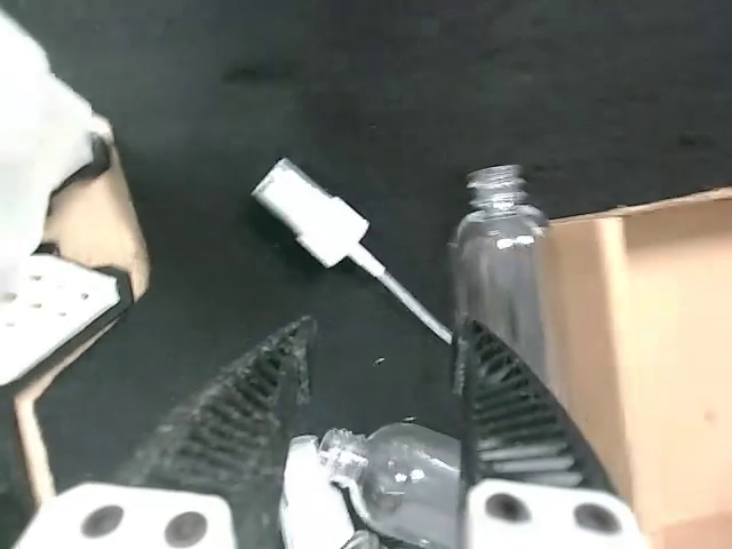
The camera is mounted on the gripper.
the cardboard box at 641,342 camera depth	0.233 m
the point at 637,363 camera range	0.233 m
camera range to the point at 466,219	0.215 m
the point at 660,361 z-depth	0.235 m
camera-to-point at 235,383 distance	0.107 m
